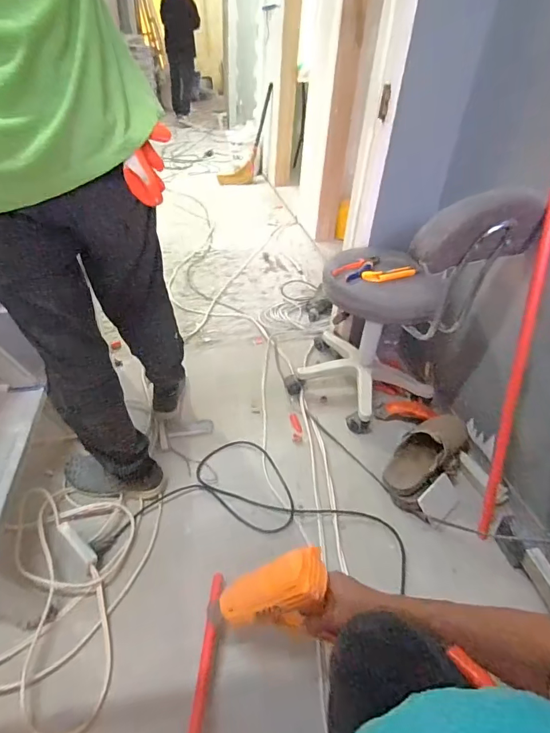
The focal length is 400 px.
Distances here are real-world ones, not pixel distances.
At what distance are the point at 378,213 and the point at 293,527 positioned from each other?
0.883 metres

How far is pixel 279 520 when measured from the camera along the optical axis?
0.975 meters

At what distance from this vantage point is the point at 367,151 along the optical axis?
3.653ft

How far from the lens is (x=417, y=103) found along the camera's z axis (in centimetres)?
96.1

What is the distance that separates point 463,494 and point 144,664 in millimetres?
800

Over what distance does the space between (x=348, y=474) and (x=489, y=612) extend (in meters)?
0.583

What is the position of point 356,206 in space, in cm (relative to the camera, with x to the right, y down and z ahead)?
(24.6, -50.2, 121.9)

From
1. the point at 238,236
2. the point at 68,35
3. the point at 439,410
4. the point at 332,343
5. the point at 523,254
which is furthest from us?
the point at 238,236

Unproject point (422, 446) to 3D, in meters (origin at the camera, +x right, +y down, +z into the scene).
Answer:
(0.364, 0.191, 1.058)

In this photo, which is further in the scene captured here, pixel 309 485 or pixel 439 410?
pixel 439 410

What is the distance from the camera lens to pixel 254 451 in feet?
3.699

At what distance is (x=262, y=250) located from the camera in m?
2.359

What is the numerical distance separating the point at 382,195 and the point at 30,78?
931mm

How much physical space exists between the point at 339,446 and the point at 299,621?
0.531 metres

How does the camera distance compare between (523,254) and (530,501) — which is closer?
(523,254)

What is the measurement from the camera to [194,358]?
1.470m

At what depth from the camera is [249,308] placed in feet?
5.884

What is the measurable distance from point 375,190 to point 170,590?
1.116 meters

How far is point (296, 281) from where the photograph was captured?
2037 millimetres

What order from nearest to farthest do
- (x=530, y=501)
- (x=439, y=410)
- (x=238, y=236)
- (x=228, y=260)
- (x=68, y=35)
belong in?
(x=68, y=35), (x=530, y=501), (x=439, y=410), (x=228, y=260), (x=238, y=236)

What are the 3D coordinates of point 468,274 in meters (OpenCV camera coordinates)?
(0.411, -0.204, 0.876)

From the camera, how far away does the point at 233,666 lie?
0.728m
